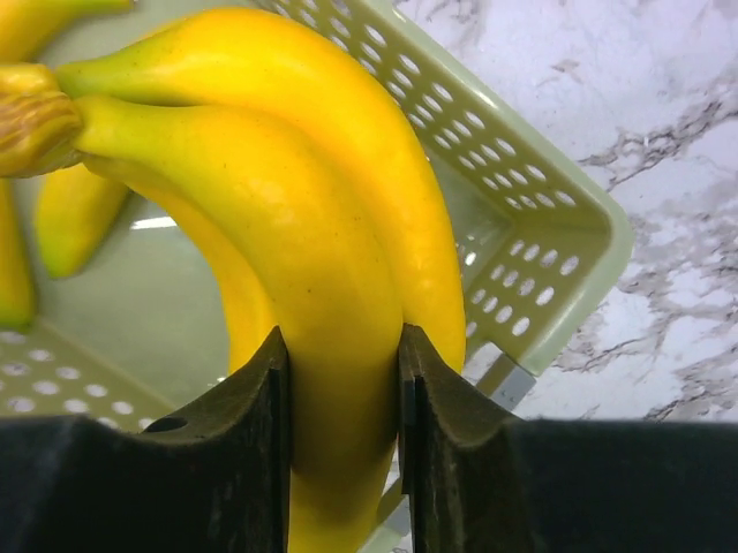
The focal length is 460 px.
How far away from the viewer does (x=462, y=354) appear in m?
0.150

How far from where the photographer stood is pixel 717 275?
259 millimetres

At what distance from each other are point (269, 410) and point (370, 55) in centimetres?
14.2

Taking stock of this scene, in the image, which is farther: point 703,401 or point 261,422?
point 703,401

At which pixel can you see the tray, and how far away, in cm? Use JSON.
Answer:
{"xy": [542, 230], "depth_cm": 21.2}

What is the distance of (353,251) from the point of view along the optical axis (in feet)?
0.367

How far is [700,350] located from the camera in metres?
0.267

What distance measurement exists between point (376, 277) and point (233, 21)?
8.1cm

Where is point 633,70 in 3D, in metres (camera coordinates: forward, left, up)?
(0.234, -0.137, 0.108)

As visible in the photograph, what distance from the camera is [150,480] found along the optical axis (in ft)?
0.154

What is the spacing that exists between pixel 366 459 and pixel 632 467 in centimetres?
10.4

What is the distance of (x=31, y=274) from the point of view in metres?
0.226

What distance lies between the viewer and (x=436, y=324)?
0.138 m

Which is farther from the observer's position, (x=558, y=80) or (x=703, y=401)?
(x=703, y=401)

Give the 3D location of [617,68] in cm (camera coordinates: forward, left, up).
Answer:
(23.3, -12.8, 10.9)

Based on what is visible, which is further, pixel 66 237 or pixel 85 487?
pixel 66 237

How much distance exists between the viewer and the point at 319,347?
115 millimetres

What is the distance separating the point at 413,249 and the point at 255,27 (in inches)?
2.95
